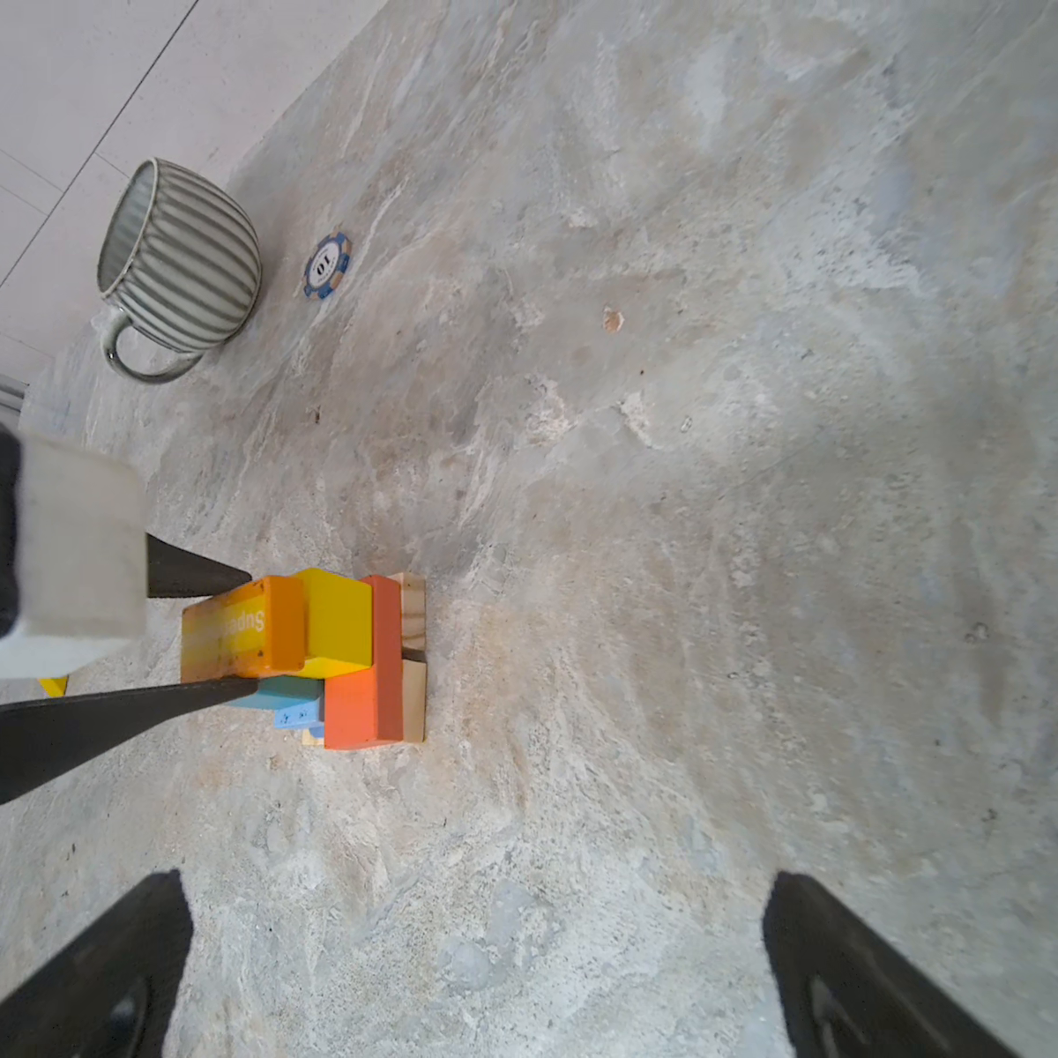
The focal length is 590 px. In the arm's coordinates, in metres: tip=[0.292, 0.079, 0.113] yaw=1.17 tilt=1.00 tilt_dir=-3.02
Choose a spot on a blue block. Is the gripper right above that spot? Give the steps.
Blue block: at (285, 694)
Going straight down, the gripper lands at: (685, 860)
Gap right in the picture: about -0.128 m
Gap up in the picture: about 0.052 m
Picture right, in the arm's axes = (cos(yaw), sin(yaw)) = (cos(1.17), sin(1.17)) = (0.390, 0.921)
Picture up, in the arm's axes = (-sin(yaw), cos(yaw)) = (-0.921, 0.390)
Move = gap right * picture right + gap up * picture up = -0.128 * (0.390, 0.921) + 0.052 * (-0.921, 0.390) = (-0.098, -0.098) m
Target = tip + move = (0.292, 0.079) + (-0.098, -0.098) = (0.194, -0.019) m
Length of the move = sqrt((-0.098)^2 + (-0.098)^2) = 0.139 m
Lined up (within 0.02 m)? 0.139 >= 0.02, so no
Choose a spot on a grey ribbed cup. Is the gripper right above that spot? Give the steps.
Grey ribbed cup: at (182, 257)
Going straight down, the gripper lands at: (685, 860)
Gap right in the picture: about -0.239 m
Gap up in the picture: about 0.306 m
Picture right, in the arm's axes = (cos(yaw), sin(yaw)) = (cos(1.17), sin(1.17)) = (0.390, 0.921)
Picture up, in the arm's axes = (-sin(yaw), cos(yaw)) = (-0.921, 0.390)
Move = gap right * picture right + gap up * picture up = -0.239 * (0.390, 0.921) + 0.306 * (-0.921, 0.390) = (-0.375, -0.101) m
Target = tip + move = (0.292, 0.079) + (-0.375, -0.101) = (-0.083, -0.022) m
Length of the move = sqrt((-0.375)^2 + (-0.101)^2) = 0.388 m
Lined up (within 0.02 m)? 0.388 >= 0.02, so no
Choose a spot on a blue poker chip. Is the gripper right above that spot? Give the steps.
Blue poker chip: at (328, 262)
Going straight down, the gripper lands at: (685, 860)
Gap right in the picture: about -0.171 m
Gap up in the picture: about 0.303 m
Picture right, in the arm's axes = (cos(yaw), sin(yaw)) = (cos(1.17), sin(1.17)) = (0.390, 0.921)
Picture up, in the arm's axes = (-sin(yaw), cos(yaw)) = (-0.921, 0.390)
Move = gap right * picture right + gap up * picture up = -0.171 * (0.390, 0.921) + 0.303 * (-0.921, 0.390) = (-0.346, -0.039) m
Target = tip + move = (0.292, 0.079) + (-0.346, -0.039) = (-0.054, 0.040) m
Length of the move = sqrt((-0.346)^2 + (-0.039)^2) = 0.348 m
Lined up (within 0.02 m)? 0.348 >= 0.02, so no
